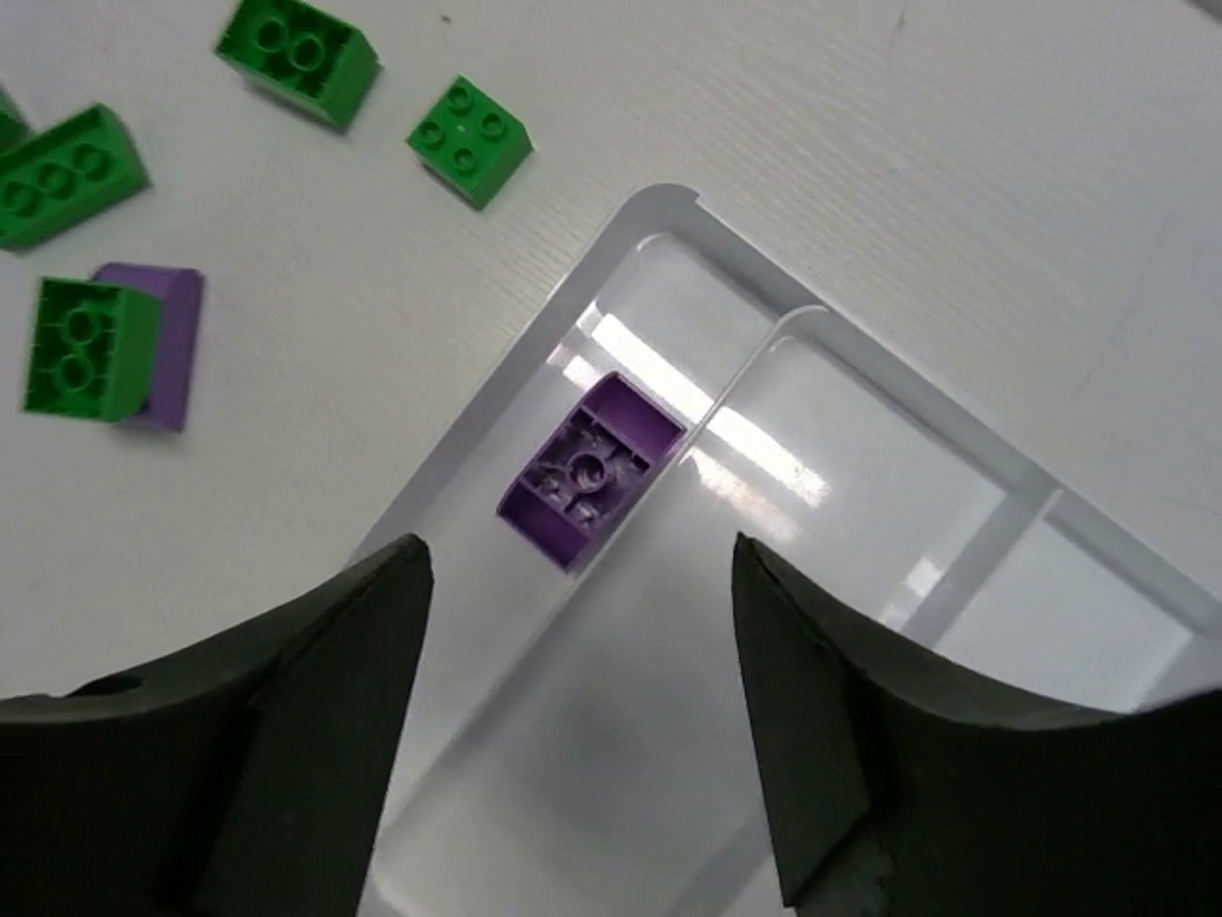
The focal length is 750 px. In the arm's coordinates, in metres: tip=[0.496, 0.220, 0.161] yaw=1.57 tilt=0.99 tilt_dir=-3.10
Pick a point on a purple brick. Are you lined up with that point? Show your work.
Purple brick: pixel (575, 491)
Where the gripper would land, going straight down: (618, 550)
Error right in the image ≈ -0.012 m
Error up in the image ≈ 0.018 m
Image right, in the arm's axes = (cos(yaw), sin(yaw)) = (cos(1.57), sin(1.57)) = (0.001, 1.000)
Image up, in the arm's axes = (-sin(yaw), cos(yaw)) = (-1.000, 0.001)
Move = error right × image right + error up × image up = -0.012 × (0.001, 1.000) + 0.018 × (-1.000, 0.001) = (-0.018, -0.012) m
Target = tip + move = (0.496, 0.220) + (-0.018, -0.012) = (0.478, 0.208) m
Distance to move = √((-0.018)² + (-0.012)²) = 0.022 m
Lined up (within 0.02 m)? 0.022 ≥ 0.02, so no
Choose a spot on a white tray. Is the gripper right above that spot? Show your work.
White tray: pixel (575, 768)
Where the gripper would land, going straight down: (618, 550)
Error right in the image ≈ -0.016 m
Error up in the image ≈ -0.080 m
Image right, in the arm's axes = (cos(yaw), sin(yaw)) = (cos(1.57), sin(1.57)) = (0.001, 1.000)
Image up, in the arm's axes = (-sin(yaw), cos(yaw)) = (-1.000, 0.001)
Move = error right × image right + error up × image up = -0.016 × (0.001, 1.000) + (-0.080) × (-1.000, 0.001) = (0.080, -0.016) m
Target = tip + move = (0.496, 0.220) + (0.080, -0.016) = (0.576, 0.204) m
Distance to move = √(0.080² + (-0.016)²) = 0.082 m
Lined up (within 0.02 m)? 0.082 ≥ 0.02, so no
